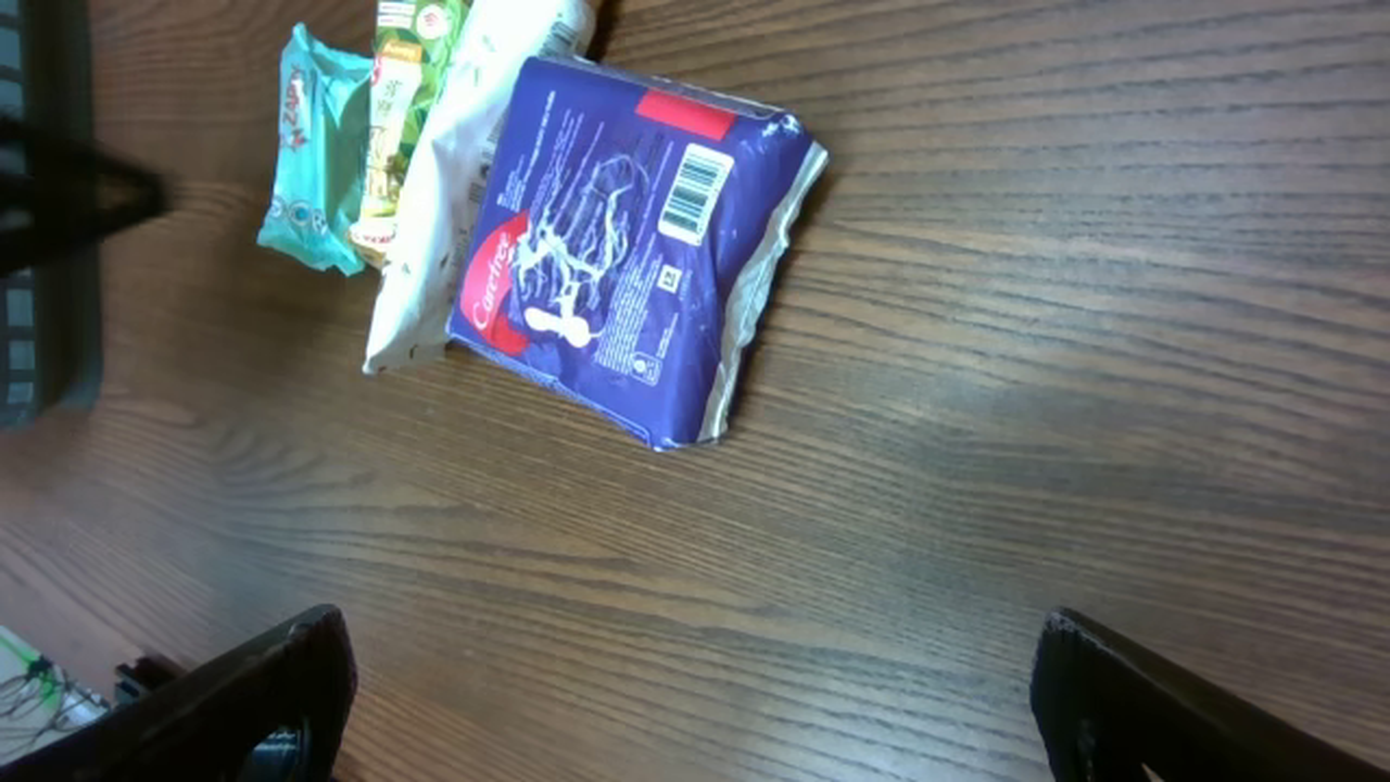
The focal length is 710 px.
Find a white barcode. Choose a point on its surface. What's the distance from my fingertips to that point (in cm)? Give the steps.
Where the fingertips would meet: at (686, 646), depth ~ 9.5 cm
White barcode: at (706, 166), depth ~ 24.5 cm
Ahead = object depth - fingertip depth = 24.5 - 9.5 = 15.0 cm
Right of the fingertips ~ 0.7 cm
Down from the fingertips ~ -11.2 cm
Total distance = sqrt(ahead**2 + right**2 + down**2) = sqrt(15.0**2 + 0.7**2 + (-11.2)**2) = 18.7 cm
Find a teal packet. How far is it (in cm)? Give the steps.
Pixel: (326, 77)
Edge pixels: (309, 265), (337, 52)
Size in the image = sqrt((337 - 309)**2 + (265 - 52)**2) = 215 px
Real size ~ 11.6 cm
Depth = focal length * real size / size in the image = 710 * 11.6 / 215 = 38.3 cm
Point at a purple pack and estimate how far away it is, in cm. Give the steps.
Pixel: (654, 172)
Edge pixels: (569, 395), (684, 87)
Size in the image = sqrt((684 - 569)**2 + (395 - 87)**2) = 329 px
Real size ~ 12.2 cm
Depth = focal length * real size / size in the image = 710 * 12.2 / 329 = 26.3 cm
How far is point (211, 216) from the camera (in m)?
0.478
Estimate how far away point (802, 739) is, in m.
0.298
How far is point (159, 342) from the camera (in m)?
0.516
